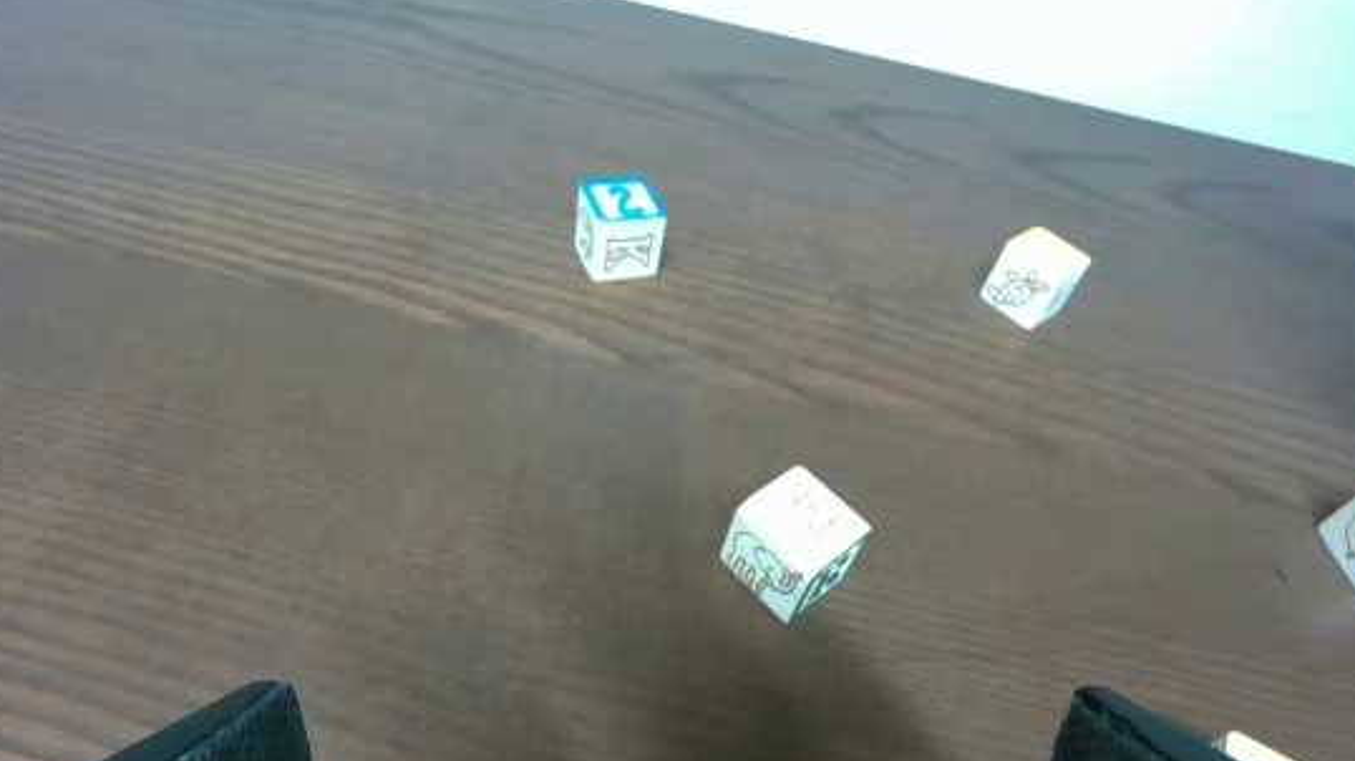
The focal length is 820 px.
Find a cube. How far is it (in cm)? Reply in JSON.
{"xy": [794, 543], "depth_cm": 23.4}
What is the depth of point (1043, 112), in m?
0.534
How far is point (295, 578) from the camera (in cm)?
23.5
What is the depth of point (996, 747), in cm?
23.6
